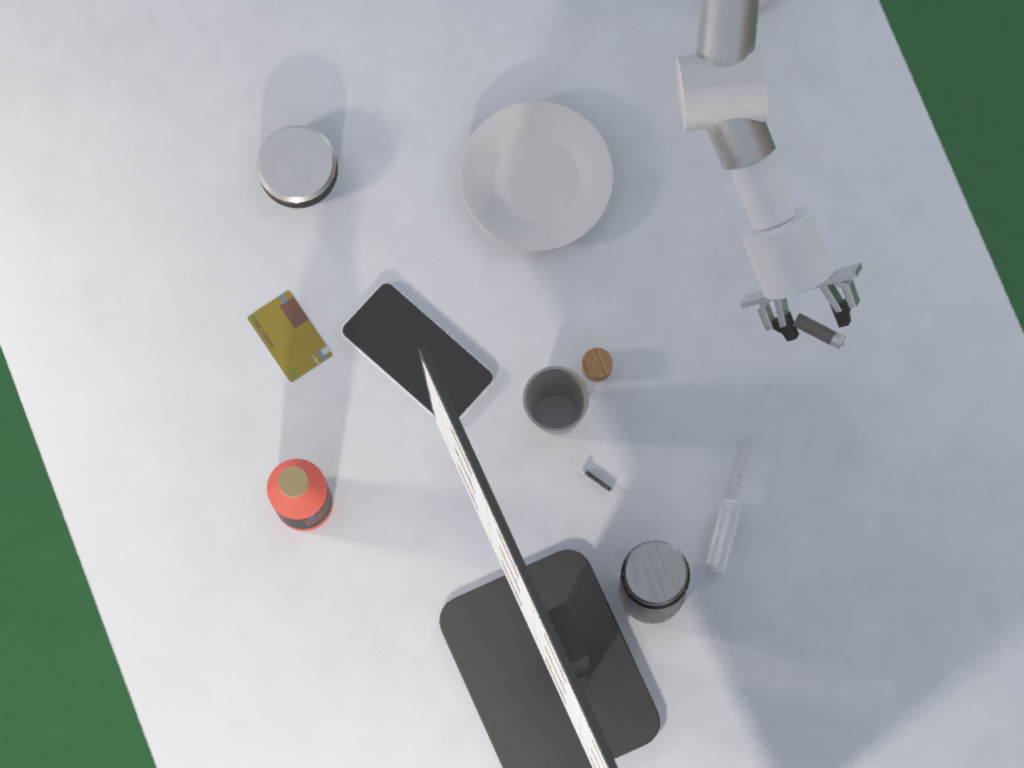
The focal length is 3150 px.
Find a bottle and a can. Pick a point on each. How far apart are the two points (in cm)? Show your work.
Bottle: pixel (300, 494), depth ≈ 316.7 cm
Can: pixel (297, 166), depth ≈ 333.8 cm
Gap across the image ≈ 34.2 cm
Depth gap = 333.8 − 316.7 = 17.1 cm
Total distance = √(gap across the image² + depth gap²) = √(34.2² + 17.1²) = 38.2 cm
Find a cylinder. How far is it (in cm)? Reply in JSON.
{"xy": [597, 364], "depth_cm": 330.4}
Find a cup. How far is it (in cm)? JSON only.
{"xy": [556, 400], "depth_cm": 331.7}
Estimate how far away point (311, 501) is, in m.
3.193
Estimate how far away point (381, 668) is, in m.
3.270
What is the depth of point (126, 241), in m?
3.361
